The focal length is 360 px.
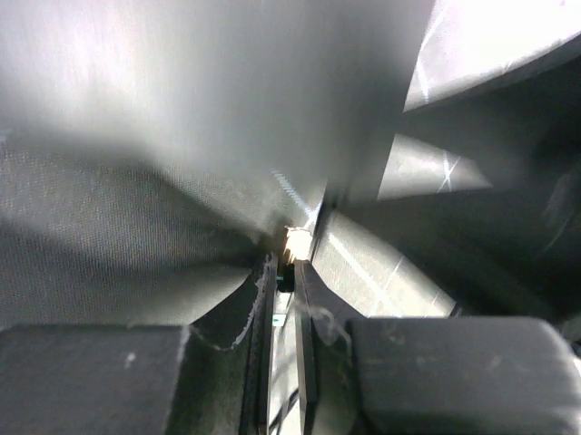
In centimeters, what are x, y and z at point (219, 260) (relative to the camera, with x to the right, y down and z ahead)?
(-2.7, 1.5, 13.4)

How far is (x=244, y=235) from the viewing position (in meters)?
0.139

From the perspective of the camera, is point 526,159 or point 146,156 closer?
point 146,156

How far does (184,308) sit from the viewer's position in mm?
129

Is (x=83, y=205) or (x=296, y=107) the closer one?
(x=83, y=205)

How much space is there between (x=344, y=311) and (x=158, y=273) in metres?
0.064

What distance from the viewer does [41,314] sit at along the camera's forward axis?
95 mm

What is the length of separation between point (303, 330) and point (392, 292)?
0.636 feet

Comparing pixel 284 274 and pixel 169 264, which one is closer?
pixel 169 264

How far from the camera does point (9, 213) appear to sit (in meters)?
0.084

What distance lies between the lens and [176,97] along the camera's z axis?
103mm

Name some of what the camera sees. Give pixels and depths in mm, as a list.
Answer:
- switch box (227,109): 116 mm
- small pale plug (297,243): 155 mm

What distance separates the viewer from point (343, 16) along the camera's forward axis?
0.459 feet

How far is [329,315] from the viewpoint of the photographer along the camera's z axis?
8.5cm

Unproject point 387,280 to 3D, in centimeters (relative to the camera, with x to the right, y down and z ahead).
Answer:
(6.6, 4.2, 24.5)

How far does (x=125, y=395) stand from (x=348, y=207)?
11.5 cm

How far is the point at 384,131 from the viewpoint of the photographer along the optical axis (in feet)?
0.607

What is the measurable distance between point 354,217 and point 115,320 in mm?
89
